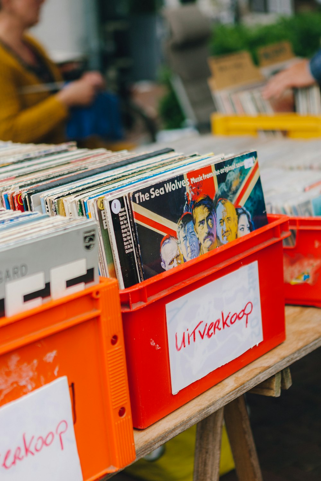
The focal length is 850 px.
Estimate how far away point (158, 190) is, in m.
1.675
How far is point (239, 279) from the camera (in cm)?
183.7
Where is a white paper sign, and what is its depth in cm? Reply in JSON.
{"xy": [213, 325], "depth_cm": 178.7}
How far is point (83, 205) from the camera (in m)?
1.636
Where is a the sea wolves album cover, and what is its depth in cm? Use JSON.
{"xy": [196, 212], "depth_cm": 175.3}
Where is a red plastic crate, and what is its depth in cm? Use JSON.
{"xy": [179, 285], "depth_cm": 169.7}
